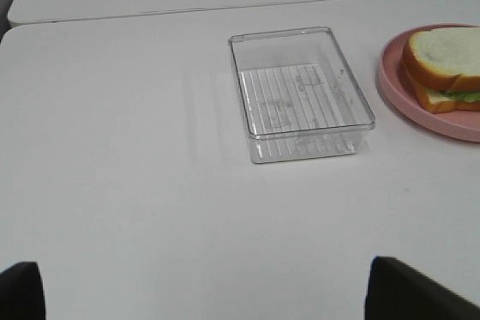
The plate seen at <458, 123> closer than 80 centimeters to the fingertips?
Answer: Yes.
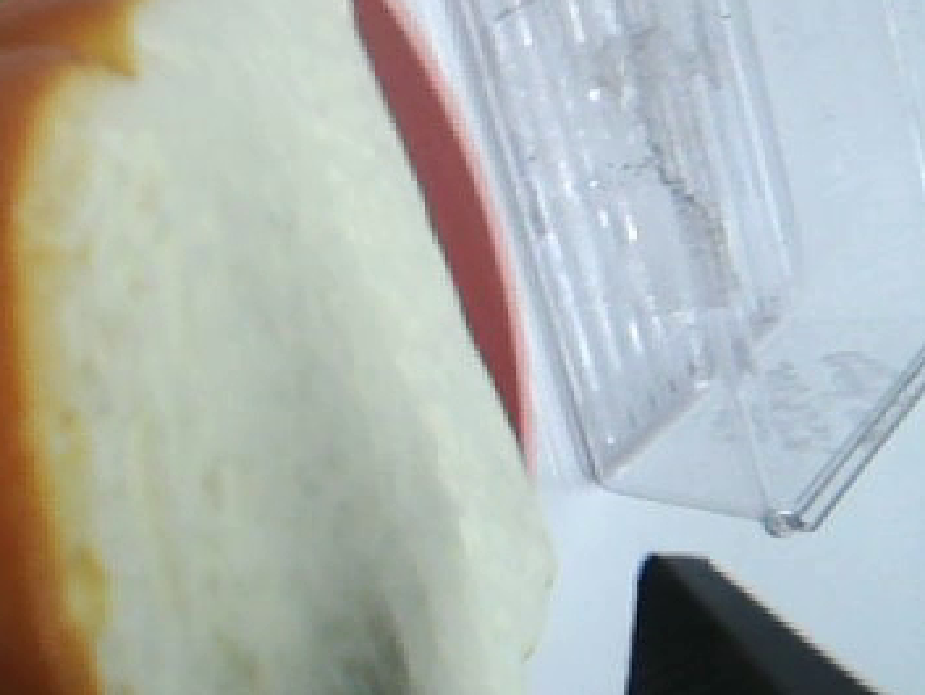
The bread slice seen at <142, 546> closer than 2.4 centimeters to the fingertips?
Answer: No.
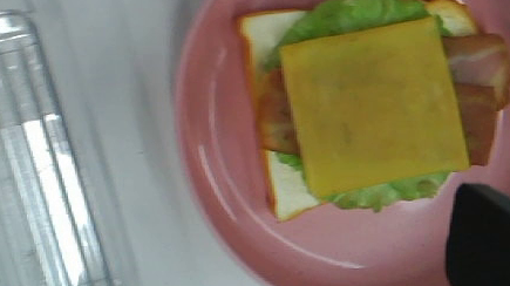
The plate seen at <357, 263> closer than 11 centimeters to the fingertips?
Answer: No.
